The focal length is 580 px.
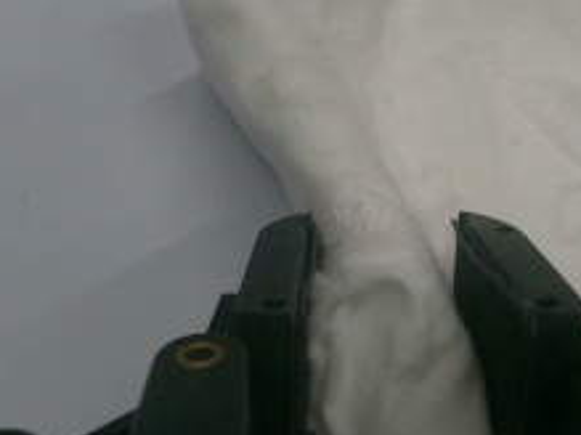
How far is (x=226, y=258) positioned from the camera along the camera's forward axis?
0.376 ft

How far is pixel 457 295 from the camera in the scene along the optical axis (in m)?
0.087

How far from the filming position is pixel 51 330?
4.11 inches

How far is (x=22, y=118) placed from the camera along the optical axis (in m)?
0.125

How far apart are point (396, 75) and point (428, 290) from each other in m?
0.051

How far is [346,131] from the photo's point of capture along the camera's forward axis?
0.090 meters

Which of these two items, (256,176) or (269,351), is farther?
(256,176)

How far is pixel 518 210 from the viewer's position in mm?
103

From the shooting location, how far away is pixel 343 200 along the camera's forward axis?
84mm

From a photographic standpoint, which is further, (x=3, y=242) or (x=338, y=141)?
(x=3, y=242)

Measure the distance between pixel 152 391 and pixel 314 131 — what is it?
0.150ft

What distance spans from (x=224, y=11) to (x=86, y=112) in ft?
0.153

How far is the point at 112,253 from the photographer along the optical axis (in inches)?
4.43

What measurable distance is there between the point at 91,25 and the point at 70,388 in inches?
3.32

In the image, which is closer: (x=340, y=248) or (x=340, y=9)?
(x=340, y=248)

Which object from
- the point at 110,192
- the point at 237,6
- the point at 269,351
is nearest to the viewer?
the point at 269,351

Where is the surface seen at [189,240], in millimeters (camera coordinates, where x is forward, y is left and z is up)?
(116, 20, -4)

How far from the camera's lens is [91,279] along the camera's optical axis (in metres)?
0.110

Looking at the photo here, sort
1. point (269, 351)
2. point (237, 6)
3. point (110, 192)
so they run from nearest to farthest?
point (269, 351) < point (237, 6) < point (110, 192)

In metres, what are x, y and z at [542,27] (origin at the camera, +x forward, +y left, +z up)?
(0.139, -0.063, 0.047)

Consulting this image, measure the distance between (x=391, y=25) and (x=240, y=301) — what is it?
2.81 inches

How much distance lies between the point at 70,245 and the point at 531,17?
0.388 ft

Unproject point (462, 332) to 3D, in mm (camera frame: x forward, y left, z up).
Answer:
(81, -25, -17)
